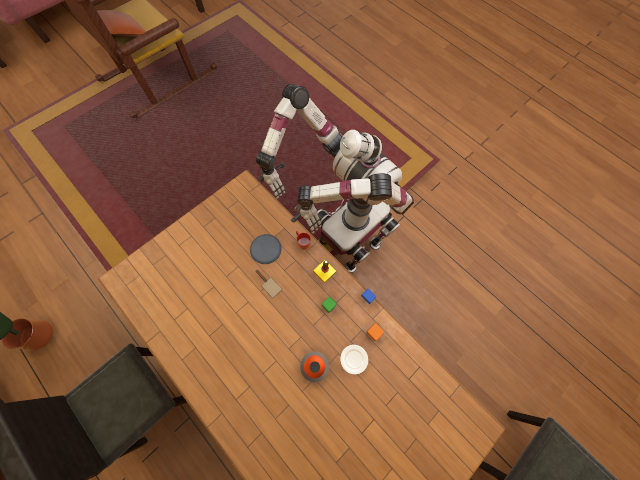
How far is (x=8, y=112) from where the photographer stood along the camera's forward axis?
319.4cm

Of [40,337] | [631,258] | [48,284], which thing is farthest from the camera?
[631,258]

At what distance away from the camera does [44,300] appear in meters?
2.548

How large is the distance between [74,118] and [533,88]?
480.0cm

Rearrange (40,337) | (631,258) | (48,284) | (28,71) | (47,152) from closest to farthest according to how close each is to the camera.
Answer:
(40,337)
(48,284)
(631,258)
(47,152)
(28,71)

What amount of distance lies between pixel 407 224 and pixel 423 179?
0.512 meters

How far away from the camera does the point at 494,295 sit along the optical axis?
2.661 meters

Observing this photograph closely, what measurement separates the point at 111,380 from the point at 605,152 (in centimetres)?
466.2

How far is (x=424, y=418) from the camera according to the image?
1.628 metres

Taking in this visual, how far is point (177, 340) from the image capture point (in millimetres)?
1730

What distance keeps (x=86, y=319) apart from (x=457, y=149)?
3611 mm

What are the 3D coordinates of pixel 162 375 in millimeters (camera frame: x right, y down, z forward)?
(-1172, 1009, 2377)

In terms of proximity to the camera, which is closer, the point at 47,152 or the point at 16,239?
the point at 16,239

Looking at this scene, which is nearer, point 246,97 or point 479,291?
point 479,291

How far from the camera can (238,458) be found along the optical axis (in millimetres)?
1545

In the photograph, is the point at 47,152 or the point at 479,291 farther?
the point at 47,152

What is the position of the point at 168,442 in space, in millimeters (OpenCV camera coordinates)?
(-1056, 1412, 2226)

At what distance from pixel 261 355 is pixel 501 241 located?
2.312m

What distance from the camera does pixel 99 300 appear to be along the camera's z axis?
2560 millimetres

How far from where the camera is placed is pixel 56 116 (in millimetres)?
3146

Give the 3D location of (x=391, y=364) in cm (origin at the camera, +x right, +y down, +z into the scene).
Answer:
(38.4, 66.9, 171.6)

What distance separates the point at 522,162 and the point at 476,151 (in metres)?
0.454

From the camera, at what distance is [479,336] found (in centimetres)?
253.9
